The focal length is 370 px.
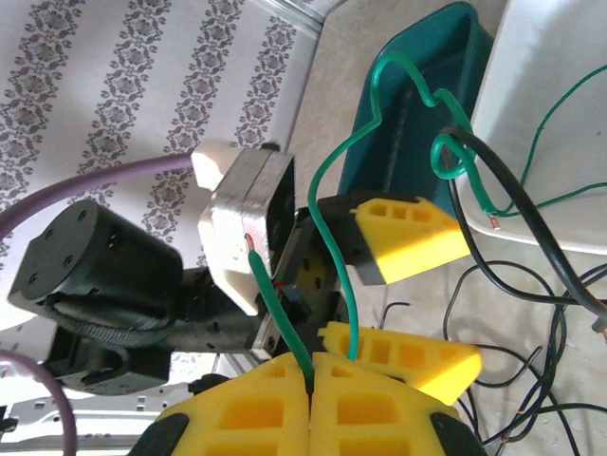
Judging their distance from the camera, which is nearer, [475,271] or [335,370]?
[335,370]

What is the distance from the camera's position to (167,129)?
76.1 cm

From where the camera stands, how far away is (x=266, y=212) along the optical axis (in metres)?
0.141

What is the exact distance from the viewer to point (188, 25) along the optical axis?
75.4cm

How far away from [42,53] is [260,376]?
0.803m

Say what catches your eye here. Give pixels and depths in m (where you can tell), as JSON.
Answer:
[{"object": "green cable", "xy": [334, 256]}, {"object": "white bin", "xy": [560, 123], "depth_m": 0.312}]

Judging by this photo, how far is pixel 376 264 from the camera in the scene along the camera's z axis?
224 mm

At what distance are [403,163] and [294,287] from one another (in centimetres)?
33.3

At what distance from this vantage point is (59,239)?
189 mm

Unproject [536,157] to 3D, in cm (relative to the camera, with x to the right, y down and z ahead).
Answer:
(20.3, -6.5, 32.2)

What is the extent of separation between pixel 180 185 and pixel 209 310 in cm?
62.7

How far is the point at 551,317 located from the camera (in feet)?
0.930

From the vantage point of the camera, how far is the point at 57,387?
0.819 ft

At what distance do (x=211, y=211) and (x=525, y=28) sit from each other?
1.087ft

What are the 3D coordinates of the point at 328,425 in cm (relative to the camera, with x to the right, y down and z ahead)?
(0.4, 3.1, 6.0)

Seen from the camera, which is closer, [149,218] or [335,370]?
[335,370]

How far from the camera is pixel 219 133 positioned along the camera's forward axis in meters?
0.812
